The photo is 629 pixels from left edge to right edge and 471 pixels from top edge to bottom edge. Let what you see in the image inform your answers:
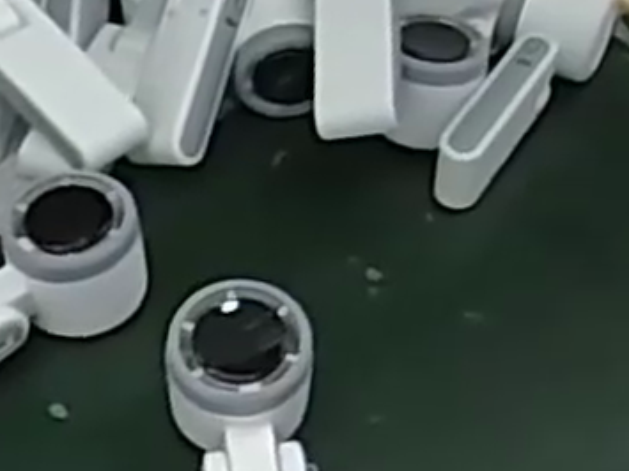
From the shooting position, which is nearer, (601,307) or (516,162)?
(601,307)

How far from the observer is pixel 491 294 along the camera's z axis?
613mm

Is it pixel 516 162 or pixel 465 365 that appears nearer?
pixel 465 365

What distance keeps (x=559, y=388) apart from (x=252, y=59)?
225 millimetres

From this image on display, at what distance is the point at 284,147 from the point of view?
0.68 metres

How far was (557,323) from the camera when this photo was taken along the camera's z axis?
0.60 m

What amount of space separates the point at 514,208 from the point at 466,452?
0.15 meters

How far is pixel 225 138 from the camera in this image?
2.229 ft

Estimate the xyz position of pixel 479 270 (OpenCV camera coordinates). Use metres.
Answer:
(0.079, 0.016, 0.626)

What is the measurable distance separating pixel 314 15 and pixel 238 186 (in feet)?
0.31

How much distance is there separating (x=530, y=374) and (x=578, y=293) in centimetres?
5.3

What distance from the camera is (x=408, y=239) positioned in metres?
0.64

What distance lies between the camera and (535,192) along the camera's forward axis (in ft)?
2.17

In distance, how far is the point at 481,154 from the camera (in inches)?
25.76

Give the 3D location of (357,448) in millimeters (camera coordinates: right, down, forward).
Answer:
(18, 90, 558)

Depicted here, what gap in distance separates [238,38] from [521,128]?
153 millimetres

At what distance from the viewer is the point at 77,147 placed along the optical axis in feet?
2.03

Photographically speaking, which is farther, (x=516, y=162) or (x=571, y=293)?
(x=516, y=162)

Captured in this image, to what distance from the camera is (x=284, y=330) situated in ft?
1.74

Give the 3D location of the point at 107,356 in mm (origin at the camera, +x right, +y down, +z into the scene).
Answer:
(-91, 53, 586)

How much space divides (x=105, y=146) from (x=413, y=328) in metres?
0.17
